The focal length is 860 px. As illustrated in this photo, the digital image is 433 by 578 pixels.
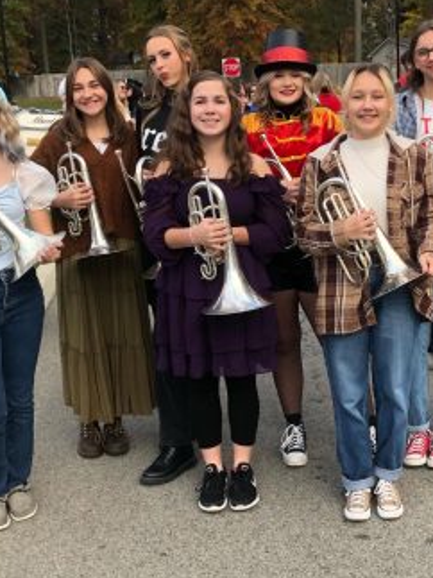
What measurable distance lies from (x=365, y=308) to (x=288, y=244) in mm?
457

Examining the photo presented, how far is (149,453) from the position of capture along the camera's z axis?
463 centimetres

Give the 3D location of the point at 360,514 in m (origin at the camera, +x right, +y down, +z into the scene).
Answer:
(0.63, 0.98, 3.73)

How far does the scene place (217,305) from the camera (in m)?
3.64

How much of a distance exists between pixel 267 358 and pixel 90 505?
3.59ft

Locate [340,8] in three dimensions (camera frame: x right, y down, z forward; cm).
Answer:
(851, -1921, 5859)

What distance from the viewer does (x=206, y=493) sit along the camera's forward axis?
3.95 meters

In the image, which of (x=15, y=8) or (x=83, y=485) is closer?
(x=83, y=485)

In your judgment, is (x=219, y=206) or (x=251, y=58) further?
(x=251, y=58)

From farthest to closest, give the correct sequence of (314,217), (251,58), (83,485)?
(251,58) → (83,485) → (314,217)

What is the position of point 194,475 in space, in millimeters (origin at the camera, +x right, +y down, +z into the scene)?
(-111, 937, 4349)

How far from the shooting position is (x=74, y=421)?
519cm

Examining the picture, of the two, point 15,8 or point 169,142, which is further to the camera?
point 15,8

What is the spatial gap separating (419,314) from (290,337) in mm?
895

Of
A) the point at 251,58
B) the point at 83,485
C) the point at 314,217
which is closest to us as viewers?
the point at 314,217

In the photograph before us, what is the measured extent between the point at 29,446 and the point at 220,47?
37200mm

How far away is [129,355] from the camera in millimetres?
4502

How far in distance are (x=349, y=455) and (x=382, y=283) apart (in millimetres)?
784

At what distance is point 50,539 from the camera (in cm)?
376

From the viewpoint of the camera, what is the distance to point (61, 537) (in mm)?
3775

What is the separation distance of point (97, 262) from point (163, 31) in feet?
4.02

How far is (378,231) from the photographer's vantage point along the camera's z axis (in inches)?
137

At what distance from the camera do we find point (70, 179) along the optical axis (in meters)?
4.13
